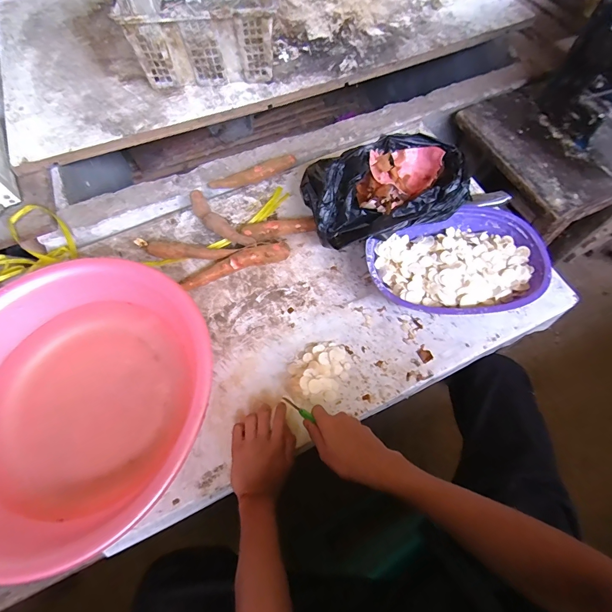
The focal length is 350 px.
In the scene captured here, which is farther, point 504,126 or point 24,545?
point 504,126

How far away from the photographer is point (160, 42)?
0.769 metres

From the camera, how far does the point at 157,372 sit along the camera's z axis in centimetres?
58.3

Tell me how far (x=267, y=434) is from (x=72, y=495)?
0.293 meters

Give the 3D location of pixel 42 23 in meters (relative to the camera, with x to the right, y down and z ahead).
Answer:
(-0.760, -0.813, 1.001)

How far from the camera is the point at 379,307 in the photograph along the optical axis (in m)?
0.639

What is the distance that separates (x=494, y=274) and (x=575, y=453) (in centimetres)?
90.5

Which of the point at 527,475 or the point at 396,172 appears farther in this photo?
the point at 396,172

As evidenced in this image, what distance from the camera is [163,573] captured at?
52.5 centimetres

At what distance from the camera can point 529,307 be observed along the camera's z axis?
630 mm

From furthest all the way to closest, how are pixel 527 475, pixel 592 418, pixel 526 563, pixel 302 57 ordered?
pixel 592 418 > pixel 302 57 > pixel 527 475 > pixel 526 563

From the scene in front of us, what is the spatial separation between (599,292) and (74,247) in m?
1.609

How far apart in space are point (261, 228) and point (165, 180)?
11.12 inches

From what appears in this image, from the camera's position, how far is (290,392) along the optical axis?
0.572 m

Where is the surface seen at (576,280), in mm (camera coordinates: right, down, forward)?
(984, -94, 1266)

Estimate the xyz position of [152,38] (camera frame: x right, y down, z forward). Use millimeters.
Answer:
(-336, -585, 761)

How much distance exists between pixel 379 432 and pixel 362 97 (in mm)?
1526

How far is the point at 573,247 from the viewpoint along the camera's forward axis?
1.068 meters

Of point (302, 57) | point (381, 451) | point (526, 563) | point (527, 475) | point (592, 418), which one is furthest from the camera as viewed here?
point (592, 418)

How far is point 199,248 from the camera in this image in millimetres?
682

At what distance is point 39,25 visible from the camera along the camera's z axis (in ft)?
3.282

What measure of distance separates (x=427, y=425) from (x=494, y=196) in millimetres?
665

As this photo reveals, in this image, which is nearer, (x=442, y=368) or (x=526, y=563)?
(x=526, y=563)
